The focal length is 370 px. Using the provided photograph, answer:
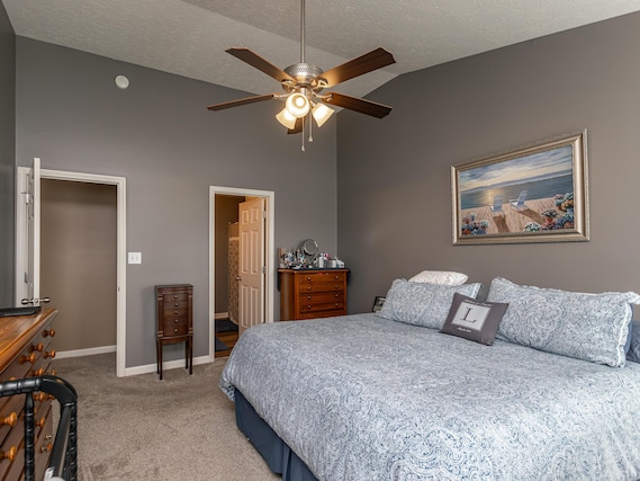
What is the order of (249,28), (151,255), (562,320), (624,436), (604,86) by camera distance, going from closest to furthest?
(624,436), (562,320), (604,86), (249,28), (151,255)

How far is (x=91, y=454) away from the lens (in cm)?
227

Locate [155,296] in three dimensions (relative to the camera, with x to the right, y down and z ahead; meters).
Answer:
(-1.79, 0.61, 3.89)

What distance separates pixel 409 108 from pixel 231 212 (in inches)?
156

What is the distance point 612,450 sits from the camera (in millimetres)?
1513

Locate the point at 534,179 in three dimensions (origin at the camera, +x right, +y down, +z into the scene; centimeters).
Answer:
(163, -46, 285)

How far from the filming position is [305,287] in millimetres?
4406

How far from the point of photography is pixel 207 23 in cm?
305

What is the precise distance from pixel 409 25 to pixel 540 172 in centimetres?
151

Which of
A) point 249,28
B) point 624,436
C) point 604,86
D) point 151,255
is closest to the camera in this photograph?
point 624,436

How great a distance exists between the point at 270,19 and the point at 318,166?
232cm

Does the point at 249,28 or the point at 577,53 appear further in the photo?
the point at 249,28

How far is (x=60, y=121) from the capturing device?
348 centimetres

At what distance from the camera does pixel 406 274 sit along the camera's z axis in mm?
4001

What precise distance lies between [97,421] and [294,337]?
1732mm

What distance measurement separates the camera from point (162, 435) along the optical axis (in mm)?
2528

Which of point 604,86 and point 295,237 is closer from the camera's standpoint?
point 604,86

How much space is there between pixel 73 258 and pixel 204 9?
10.9ft

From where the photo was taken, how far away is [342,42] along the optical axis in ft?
10.5

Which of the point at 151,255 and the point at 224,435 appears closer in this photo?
the point at 224,435

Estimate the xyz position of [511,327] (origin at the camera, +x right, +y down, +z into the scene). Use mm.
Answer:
(1189, 541, 2329)

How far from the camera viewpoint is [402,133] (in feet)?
13.4

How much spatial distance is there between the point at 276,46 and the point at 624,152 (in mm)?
2851
